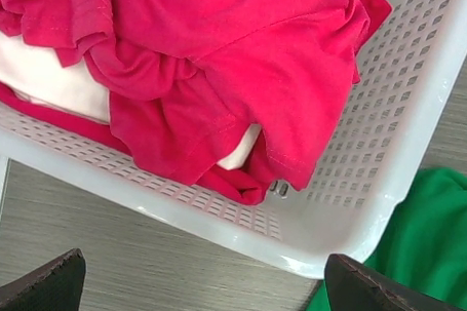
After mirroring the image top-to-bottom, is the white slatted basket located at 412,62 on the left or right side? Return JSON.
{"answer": "right"}

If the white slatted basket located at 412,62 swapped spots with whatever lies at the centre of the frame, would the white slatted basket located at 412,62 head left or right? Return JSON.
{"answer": "left"}

